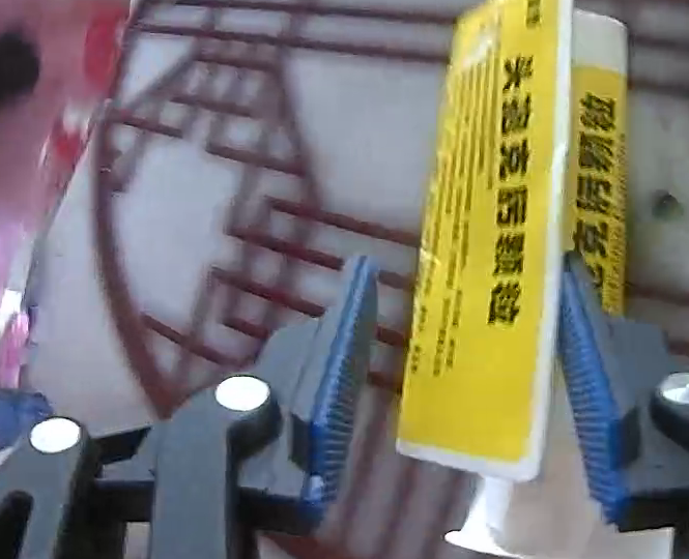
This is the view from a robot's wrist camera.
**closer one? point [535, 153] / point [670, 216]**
The closer one is point [535, 153].

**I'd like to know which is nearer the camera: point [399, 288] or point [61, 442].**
Point [61, 442], by the look of it.

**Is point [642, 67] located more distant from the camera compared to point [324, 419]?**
yes

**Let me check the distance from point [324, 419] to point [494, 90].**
approx 9 cm

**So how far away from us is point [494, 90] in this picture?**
Estimated at 14 cm.

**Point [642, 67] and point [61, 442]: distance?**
Around 19 cm.

